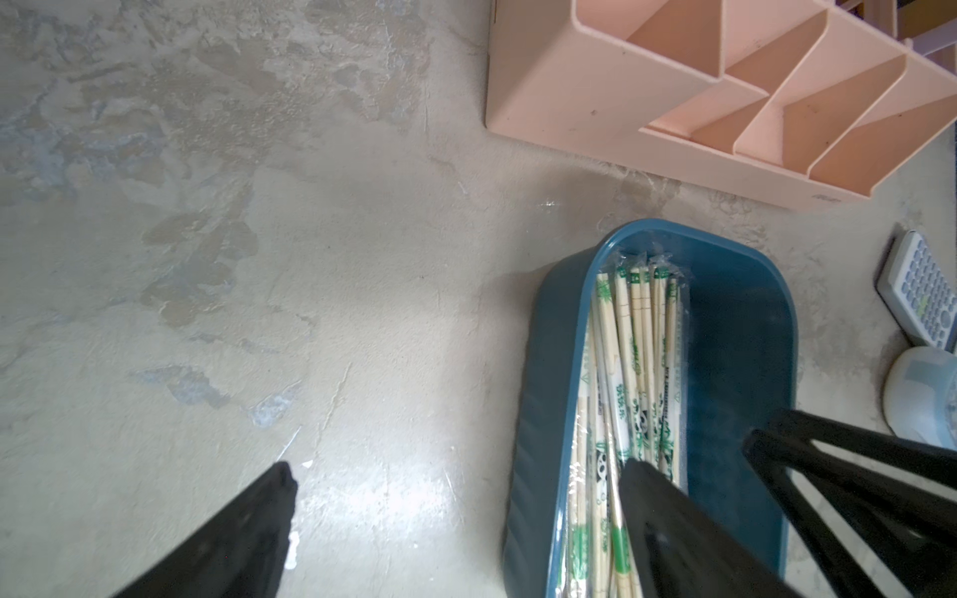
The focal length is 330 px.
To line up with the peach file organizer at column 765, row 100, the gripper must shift right.
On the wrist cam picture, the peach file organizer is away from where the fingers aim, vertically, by 9.3 cm up.
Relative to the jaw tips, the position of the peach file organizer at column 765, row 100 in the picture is higher.
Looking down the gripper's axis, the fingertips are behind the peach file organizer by 16.5 cm.
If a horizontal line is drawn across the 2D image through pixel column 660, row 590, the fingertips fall above it.
